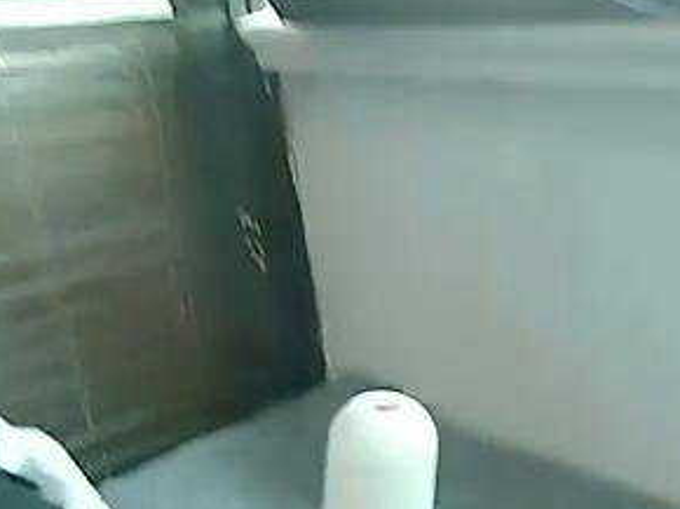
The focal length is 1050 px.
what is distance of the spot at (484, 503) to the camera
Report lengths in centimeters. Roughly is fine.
65 centimeters
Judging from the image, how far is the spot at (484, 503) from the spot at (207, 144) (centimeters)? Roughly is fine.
34 centimeters
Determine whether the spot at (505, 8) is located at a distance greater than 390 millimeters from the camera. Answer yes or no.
yes
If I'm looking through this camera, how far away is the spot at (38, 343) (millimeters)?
748 millimeters
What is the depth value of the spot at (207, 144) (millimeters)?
807 millimeters
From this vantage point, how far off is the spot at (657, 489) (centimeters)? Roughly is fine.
63 centimeters
